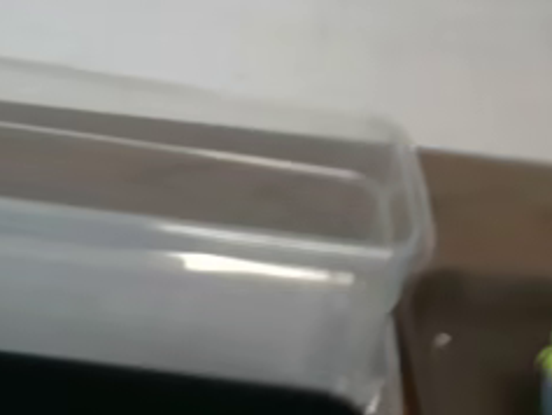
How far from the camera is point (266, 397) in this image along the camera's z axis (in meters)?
0.294

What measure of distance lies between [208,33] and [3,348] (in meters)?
0.329

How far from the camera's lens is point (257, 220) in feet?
1.373

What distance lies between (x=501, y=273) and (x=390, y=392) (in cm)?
13.3

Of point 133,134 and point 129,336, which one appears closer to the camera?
point 129,336

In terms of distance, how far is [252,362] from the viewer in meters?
0.312

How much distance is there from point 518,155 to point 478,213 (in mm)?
119

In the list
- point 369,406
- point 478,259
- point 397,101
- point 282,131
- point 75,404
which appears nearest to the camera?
point 75,404

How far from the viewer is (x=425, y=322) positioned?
40.7 centimetres

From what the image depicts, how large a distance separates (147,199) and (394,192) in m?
0.143

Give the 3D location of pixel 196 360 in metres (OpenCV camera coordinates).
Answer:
(-0.031, 0.063, 0.312)

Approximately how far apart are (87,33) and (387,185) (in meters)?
0.309

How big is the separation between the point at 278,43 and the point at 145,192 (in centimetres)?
21.3

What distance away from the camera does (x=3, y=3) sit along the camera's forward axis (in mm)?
568

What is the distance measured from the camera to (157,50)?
0.585 m

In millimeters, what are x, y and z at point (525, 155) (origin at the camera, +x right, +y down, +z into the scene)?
(212, -44, 626)

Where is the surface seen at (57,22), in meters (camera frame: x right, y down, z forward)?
(-0.153, -0.131, 0.576)

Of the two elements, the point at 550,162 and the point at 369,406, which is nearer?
the point at 369,406

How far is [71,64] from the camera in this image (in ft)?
1.932

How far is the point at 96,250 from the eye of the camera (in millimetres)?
287

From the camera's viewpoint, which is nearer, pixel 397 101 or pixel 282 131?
pixel 282 131

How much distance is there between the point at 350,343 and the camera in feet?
1.011

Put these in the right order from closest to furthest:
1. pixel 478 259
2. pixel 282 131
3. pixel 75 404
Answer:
pixel 75 404 < pixel 282 131 < pixel 478 259
